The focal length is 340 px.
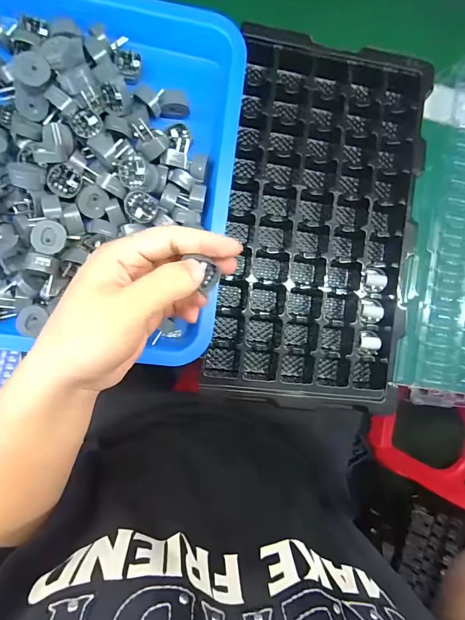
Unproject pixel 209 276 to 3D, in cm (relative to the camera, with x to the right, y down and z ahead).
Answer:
(-1.6, -2.4, 24.2)

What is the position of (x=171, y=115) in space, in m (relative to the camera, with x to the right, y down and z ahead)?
(-0.061, -0.192, 0.335)

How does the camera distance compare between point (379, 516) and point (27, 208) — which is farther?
point (379, 516)

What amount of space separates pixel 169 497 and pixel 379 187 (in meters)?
0.371

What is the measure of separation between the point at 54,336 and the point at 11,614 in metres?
0.150

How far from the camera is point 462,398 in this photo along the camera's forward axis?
37.0 cm

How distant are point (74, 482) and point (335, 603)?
0.248 m

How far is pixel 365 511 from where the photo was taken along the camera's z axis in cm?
104.2

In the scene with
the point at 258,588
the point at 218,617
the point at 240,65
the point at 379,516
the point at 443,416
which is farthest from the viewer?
the point at 443,416

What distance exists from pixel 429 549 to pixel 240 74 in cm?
118.7

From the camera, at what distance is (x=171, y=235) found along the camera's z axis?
224mm

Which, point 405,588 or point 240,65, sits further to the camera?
point 240,65

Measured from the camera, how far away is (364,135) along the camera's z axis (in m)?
0.345

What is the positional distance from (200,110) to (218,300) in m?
0.197

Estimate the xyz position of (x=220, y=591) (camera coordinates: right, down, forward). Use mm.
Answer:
(-8, 183, 221)

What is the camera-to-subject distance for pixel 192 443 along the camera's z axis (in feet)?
1.137

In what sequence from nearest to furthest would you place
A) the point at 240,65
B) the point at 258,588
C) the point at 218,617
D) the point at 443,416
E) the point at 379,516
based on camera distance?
the point at 218,617
the point at 258,588
the point at 240,65
the point at 379,516
the point at 443,416

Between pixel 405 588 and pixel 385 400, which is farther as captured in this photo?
pixel 385 400

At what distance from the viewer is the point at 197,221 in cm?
32.6

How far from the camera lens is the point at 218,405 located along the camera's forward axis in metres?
0.436

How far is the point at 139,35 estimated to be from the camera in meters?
0.344

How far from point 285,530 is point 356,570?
0.057 m

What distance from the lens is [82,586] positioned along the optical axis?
192 mm
